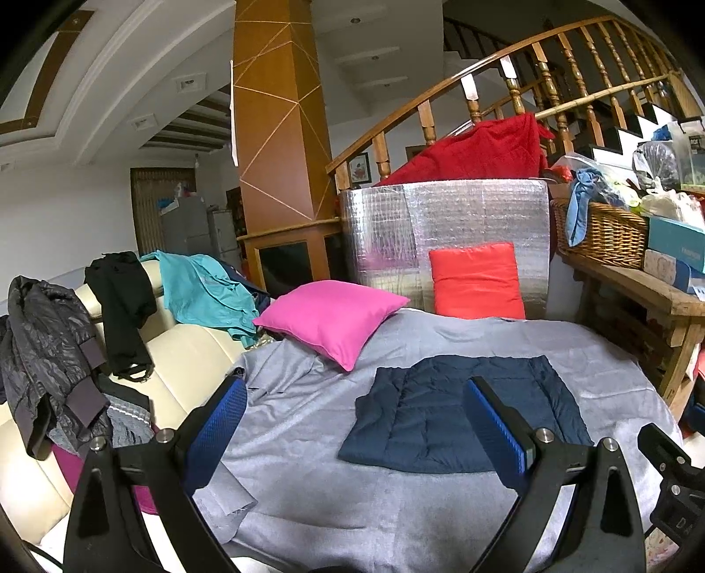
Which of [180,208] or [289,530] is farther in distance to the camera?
[180,208]

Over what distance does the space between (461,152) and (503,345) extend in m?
0.867

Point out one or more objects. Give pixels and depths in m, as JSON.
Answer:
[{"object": "red cushion", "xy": [475, 282], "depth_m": 1.061}, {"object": "cream sofa", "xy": [184, 352], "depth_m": 0.680}, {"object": "dark navy quilted jacket", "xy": [436, 411], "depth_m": 0.474}, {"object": "pink pillow", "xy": [330, 318], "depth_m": 0.793}, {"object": "grey cloth", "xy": [308, 422], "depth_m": 0.584}, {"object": "silver foil panel", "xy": [440, 228], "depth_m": 1.171}]

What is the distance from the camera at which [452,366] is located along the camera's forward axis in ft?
1.895

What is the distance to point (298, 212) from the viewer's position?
1.114 m

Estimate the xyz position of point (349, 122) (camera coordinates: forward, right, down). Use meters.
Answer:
(3.776, -0.066, -3.021)

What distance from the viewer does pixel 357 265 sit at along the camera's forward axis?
4.390ft

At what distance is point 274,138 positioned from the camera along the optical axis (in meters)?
1.033

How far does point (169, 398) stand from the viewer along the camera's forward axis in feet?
1.836

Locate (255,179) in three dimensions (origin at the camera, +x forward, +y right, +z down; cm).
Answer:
(111.9, -46.0, -58.5)

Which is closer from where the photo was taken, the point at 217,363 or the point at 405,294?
the point at 217,363

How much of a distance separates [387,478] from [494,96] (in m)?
4.316

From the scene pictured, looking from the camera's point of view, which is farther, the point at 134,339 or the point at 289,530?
the point at 134,339

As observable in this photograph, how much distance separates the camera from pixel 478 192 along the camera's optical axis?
104.9 centimetres

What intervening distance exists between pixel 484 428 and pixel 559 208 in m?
1.122

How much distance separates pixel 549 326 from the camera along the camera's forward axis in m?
0.810

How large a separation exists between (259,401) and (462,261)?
3.204 feet

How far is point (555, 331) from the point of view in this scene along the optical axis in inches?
30.30
